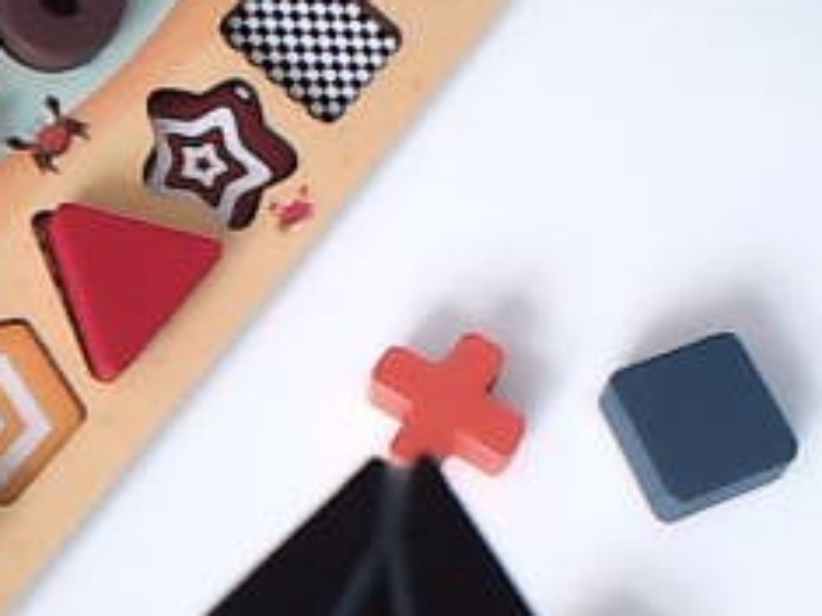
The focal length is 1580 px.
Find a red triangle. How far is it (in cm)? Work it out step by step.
Location: (124, 274)
Edges: (66, 300), (219, 240)
Size in the image = √((219 - 66)² + (300 - 240)²) = 164 px
Real size ≈ 4.0 cm
Distance = focal length · real size / size in the image = 1580 · 4.0 / 164 = 38.5 cm
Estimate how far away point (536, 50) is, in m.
0.452
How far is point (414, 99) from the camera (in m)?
0.430
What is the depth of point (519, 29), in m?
0.453
